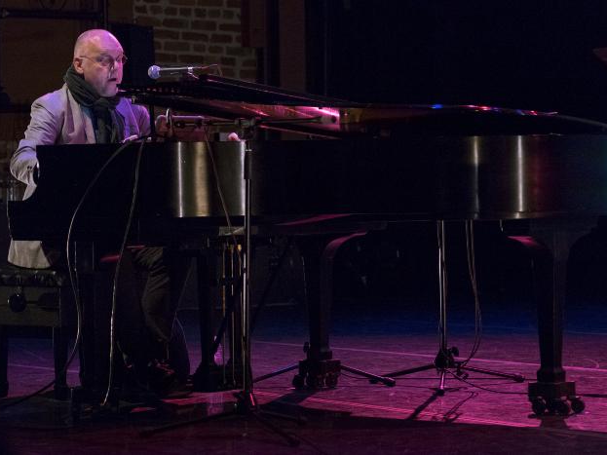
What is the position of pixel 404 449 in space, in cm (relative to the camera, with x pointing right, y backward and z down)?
(29, -619, 63)

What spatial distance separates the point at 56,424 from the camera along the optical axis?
23.5 feet

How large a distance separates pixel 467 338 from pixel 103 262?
16.6 feet

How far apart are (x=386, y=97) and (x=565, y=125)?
8.78 metres

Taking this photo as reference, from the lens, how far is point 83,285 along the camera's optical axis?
703 cm

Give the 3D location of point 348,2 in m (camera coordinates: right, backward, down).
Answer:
(0.33, -15.89, -1.65)

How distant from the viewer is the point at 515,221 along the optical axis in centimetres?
703

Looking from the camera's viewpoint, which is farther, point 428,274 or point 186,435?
point 428,274

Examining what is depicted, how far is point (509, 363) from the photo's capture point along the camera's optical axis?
32.2 ft

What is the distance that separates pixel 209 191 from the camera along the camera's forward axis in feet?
21.4

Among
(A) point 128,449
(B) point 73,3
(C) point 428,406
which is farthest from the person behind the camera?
(B) point 73,3

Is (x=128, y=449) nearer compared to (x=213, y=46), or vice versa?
(x=128, y=449)

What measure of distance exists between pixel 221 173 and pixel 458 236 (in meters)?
9.80

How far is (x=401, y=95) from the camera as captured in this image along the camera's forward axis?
15899 millimetres

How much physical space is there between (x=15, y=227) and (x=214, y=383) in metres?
1.34

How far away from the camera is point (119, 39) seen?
14225mm

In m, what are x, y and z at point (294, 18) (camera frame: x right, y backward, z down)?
(-0.06, -15.88, -1.53)

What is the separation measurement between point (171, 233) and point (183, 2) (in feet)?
28.5

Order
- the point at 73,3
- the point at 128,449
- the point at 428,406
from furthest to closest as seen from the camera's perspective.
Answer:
the point at 73,3 > the point at 428,406 > the point at 128,449

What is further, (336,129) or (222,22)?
(222,22)

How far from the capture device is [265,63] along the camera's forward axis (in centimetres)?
1583

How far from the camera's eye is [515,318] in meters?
13.5

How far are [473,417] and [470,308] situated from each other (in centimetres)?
742
